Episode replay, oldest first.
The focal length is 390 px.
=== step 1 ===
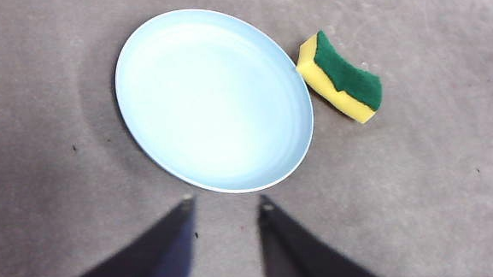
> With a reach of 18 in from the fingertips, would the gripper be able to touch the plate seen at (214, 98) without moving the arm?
Yep.
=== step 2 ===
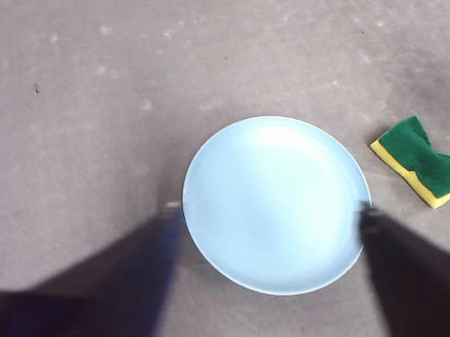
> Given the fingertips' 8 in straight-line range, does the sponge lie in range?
Nope.
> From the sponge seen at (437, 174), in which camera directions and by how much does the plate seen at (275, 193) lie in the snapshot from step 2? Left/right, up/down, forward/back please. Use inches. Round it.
Left by 7 in / down by 1 in / back by 1 in.
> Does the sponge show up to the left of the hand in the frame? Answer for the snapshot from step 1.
Nope.
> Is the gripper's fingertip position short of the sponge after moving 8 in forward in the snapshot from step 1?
Yep.
